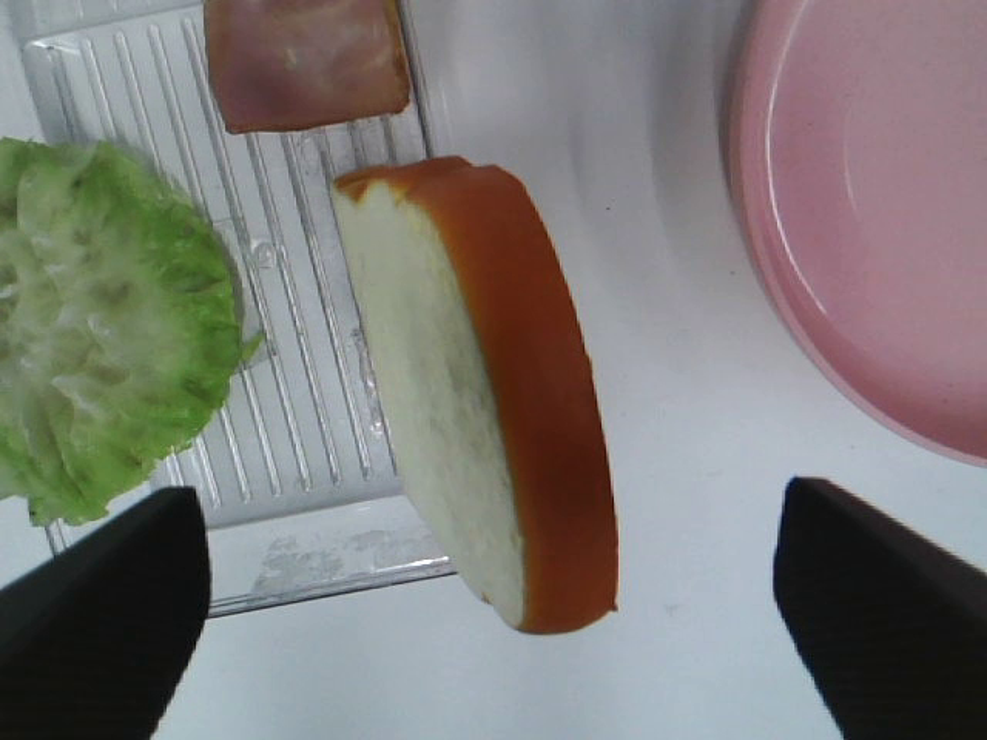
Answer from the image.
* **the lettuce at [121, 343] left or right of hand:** left
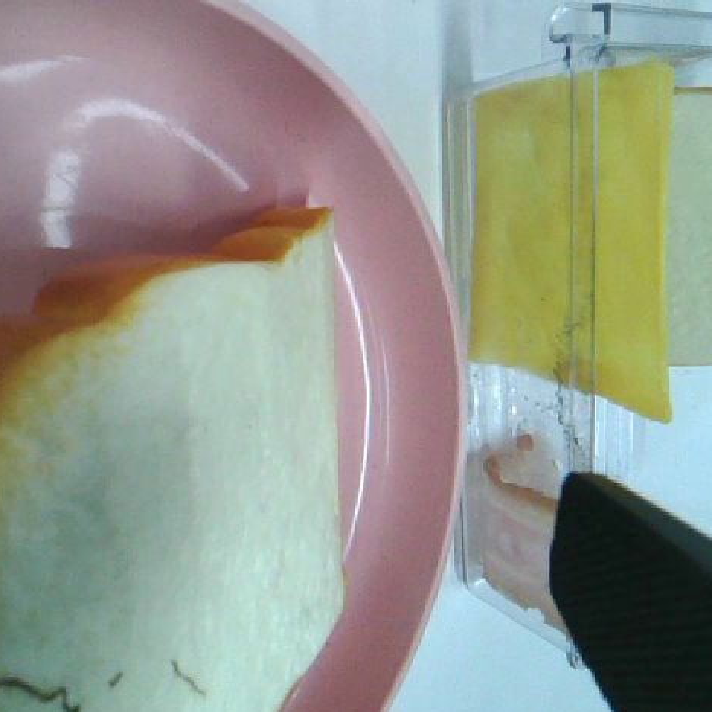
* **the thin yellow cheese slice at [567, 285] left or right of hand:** right
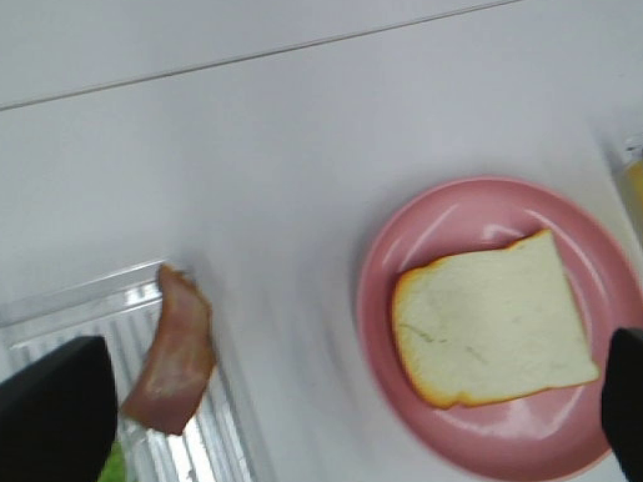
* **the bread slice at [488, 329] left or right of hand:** right
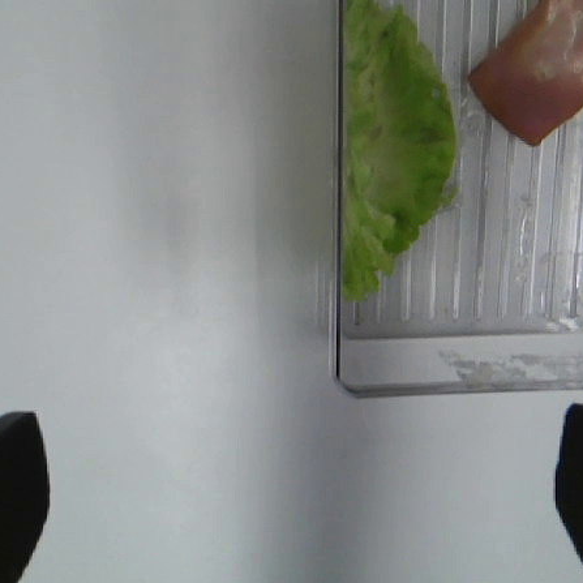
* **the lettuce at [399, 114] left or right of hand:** right
